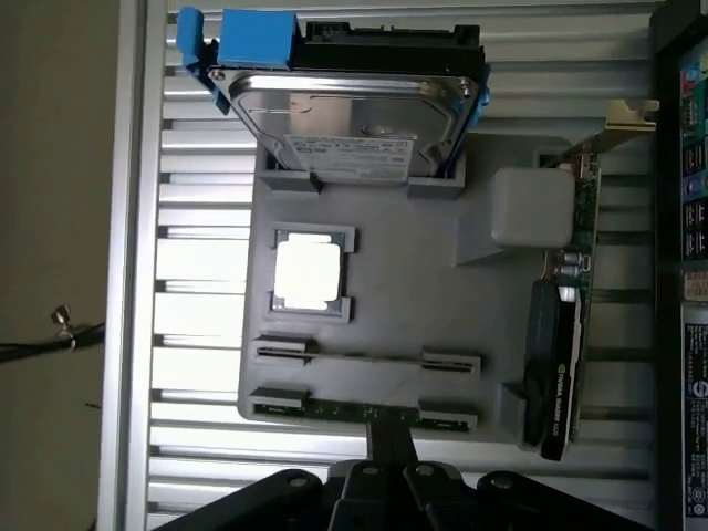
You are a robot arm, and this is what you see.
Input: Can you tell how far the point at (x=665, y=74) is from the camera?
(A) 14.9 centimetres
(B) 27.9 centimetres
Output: (B) 27.9 centimetres
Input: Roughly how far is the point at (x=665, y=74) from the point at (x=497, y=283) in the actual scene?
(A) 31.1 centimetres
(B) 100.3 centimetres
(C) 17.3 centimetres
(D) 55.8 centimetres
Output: (C) 17.3 centimetres
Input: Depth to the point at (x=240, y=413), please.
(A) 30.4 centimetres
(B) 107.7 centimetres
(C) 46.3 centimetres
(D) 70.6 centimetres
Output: (A) 30.4 centimetres
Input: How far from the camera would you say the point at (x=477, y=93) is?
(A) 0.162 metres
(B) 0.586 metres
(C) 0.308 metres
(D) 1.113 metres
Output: (A) 0.162 metres
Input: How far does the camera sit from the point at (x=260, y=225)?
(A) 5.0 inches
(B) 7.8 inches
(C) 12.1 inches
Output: (C) 12.1 inches
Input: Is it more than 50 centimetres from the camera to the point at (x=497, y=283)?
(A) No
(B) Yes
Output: (A) No
